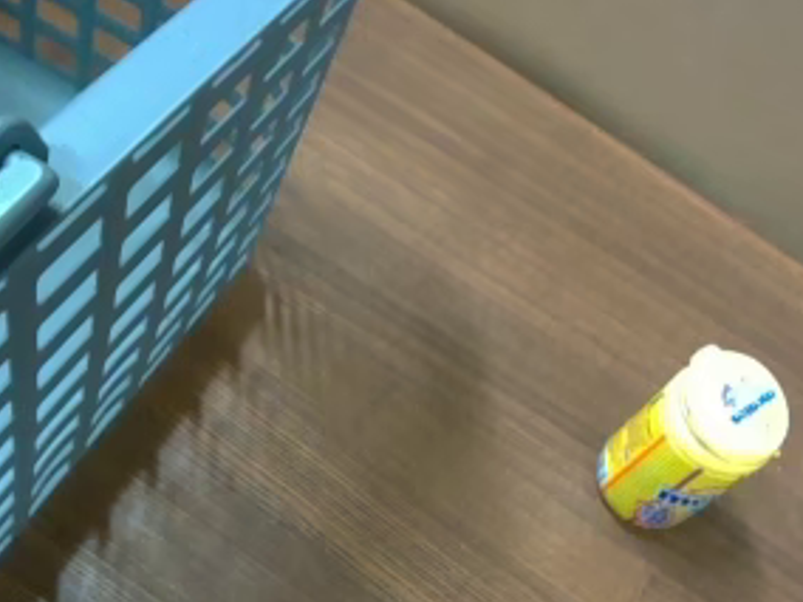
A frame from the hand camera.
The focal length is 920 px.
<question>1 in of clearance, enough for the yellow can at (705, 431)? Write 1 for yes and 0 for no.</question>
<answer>0</answer>
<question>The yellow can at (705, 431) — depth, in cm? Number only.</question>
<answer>41</answer>
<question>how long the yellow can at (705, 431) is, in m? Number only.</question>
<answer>0.10</answer>
